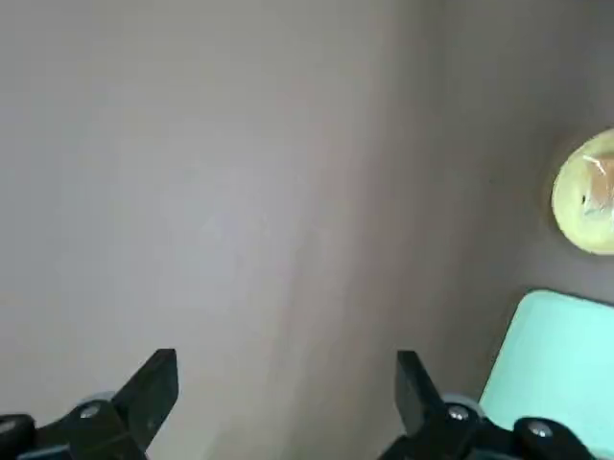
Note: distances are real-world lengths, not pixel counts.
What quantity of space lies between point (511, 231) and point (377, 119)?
0.27 m

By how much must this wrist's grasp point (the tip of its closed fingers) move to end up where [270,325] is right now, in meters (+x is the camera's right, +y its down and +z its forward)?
(-0.056, 0.099, 0.461)

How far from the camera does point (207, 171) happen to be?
0.57 m

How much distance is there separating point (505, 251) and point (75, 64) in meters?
0.71

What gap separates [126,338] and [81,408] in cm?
59.5

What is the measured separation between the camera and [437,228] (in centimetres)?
58.0

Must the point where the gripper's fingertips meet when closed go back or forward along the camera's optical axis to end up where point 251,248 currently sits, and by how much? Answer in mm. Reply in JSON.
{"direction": "forward", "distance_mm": 435}

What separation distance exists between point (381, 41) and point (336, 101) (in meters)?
0.10

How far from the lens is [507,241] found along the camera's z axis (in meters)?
0.58

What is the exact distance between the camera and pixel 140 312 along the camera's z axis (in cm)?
61.6

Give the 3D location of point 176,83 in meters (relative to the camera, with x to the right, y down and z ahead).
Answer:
(-0.194, -0.222, 0.542)

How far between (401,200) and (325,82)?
208 mm

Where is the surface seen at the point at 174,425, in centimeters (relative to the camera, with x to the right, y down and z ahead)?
(-24.0, 34.1, 66.1)

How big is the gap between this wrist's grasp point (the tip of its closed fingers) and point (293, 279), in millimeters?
445

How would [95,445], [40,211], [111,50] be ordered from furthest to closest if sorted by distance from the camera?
[40,211]
[111,50]
[95,445]

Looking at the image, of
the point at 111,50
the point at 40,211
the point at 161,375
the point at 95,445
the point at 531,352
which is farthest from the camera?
the point at 531,352

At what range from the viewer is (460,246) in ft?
1.92

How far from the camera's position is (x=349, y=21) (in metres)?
0.52

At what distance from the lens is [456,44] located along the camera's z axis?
0.53 meters

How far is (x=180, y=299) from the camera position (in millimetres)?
610

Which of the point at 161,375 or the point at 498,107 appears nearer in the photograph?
the point at 161,375

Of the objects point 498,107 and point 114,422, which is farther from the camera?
point 498,107

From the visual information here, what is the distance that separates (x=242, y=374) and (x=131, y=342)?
19.4 cm

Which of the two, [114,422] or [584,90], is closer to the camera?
[114,422]

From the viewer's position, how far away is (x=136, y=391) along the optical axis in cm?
10.9

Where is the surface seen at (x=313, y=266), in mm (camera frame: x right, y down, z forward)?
(7, 50, 596)

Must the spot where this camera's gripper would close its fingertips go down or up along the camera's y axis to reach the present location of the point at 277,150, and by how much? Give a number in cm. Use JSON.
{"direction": "up", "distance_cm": 17.8}
